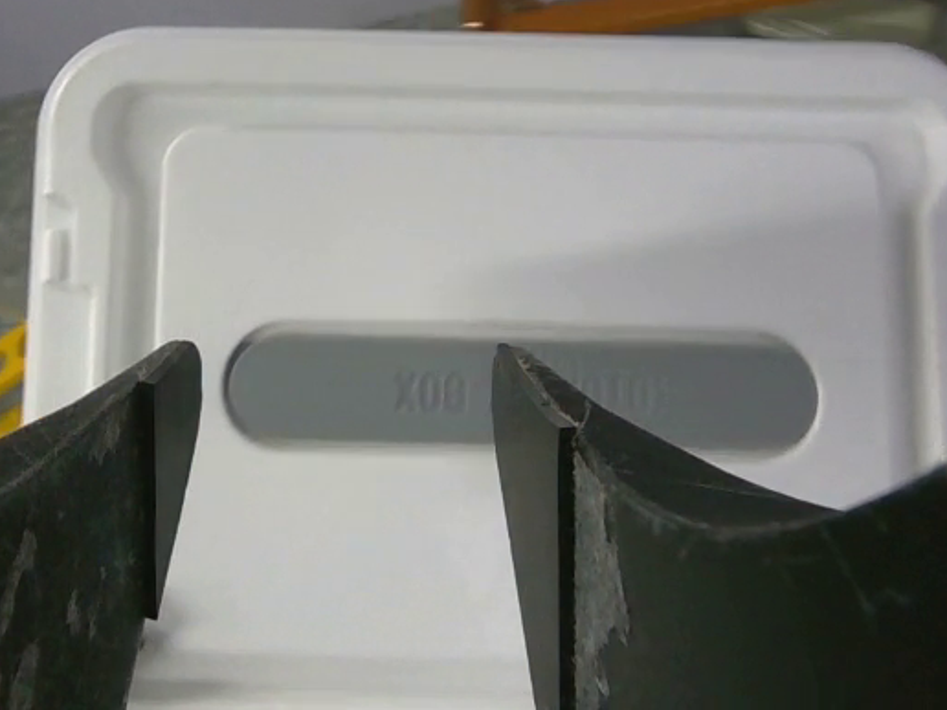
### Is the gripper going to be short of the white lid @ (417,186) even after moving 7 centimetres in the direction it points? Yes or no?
yes

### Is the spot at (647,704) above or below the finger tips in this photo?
The spot at (647,704) appears below the finger tips in the photo.

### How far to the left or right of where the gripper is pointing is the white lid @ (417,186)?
Approximately 0.018 metres to the right.

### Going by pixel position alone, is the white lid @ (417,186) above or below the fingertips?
In the picture, the white lid @ (417,186) is above the fingertips.

